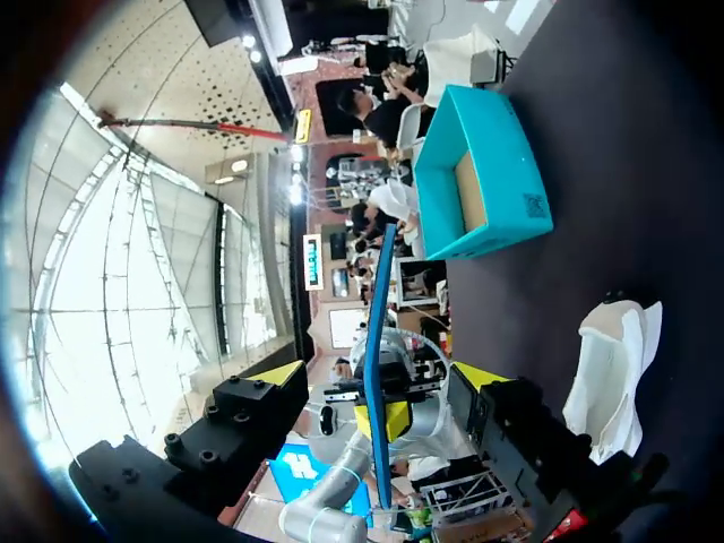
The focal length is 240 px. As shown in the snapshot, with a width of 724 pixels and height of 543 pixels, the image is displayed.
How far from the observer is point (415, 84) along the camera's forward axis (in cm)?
134.2

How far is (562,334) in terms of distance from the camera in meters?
0.306

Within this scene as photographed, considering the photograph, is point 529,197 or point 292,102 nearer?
point 529,197

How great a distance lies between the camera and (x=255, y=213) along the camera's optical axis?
587.9cm

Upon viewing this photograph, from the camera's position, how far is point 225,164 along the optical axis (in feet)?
16.190

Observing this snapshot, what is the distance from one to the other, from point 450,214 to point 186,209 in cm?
608.4

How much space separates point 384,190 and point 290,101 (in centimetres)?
526.9

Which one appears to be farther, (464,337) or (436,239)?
(464,337)

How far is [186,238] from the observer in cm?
417.0

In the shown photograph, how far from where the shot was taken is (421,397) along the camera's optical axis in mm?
248

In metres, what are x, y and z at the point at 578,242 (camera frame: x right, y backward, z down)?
(0.301, -0.262, -0.054)

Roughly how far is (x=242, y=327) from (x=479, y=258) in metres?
6.604

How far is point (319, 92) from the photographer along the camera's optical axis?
454.8cm

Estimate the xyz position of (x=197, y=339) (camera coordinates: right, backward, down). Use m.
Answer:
(-4.168, -4.184, 1.415)

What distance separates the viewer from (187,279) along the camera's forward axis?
13.588ft

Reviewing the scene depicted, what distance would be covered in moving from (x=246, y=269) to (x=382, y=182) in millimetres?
4405

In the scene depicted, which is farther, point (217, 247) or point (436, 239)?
point (217, 247)

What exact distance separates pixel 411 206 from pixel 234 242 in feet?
18.160

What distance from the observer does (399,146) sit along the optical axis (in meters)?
1.587

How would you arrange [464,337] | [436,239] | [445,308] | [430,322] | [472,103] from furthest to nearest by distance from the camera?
[430,322], [445,308], [464,337], [436,239], [472,103]

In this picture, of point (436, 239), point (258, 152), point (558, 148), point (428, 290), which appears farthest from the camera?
point (258, 152)

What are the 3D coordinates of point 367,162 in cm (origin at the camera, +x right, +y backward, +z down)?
(-23.4, -442.0, -234.8)

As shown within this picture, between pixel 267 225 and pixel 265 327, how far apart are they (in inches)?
117.05
